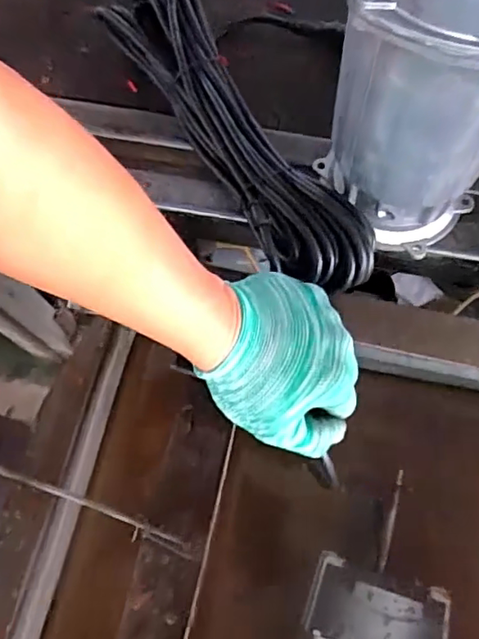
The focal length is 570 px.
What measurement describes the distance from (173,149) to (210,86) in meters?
0.08

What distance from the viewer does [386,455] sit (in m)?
0.61

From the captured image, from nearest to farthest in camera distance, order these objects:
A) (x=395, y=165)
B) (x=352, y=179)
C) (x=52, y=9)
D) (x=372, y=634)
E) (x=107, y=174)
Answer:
(x=107, y=174)
(x=395, y=165)
(x=352, y=179)
(x=372, y=634)
(x=52, y=9)

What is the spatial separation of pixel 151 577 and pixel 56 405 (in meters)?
0.14

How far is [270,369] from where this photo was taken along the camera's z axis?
370 millimetres

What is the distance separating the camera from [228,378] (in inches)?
14.82

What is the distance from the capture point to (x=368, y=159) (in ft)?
1.27

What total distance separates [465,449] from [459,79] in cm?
41.6

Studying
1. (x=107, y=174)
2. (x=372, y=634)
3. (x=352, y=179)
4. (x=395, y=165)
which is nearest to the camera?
(x=107, y=174)

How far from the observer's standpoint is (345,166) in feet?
1.35

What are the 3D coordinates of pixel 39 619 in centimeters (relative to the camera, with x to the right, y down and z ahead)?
(-14.2, 21.3, 43.9)

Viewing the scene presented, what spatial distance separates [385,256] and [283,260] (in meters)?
0.11

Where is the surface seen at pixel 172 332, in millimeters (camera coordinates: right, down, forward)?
(-38, 6, 333)

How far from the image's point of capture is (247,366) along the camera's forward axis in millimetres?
370

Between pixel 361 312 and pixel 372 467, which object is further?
pixel 372 467

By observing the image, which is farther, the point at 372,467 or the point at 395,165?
the point at 372,467

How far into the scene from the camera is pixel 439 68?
0.896ft

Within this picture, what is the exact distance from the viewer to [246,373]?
1.216 ft

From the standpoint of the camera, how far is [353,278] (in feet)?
1.47

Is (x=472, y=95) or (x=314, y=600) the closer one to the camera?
(x=472, y=95)

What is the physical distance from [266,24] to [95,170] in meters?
0.41

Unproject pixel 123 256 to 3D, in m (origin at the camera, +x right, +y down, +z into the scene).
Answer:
(-0.057, -0.032, 0.280)

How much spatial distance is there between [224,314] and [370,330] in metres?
0.15
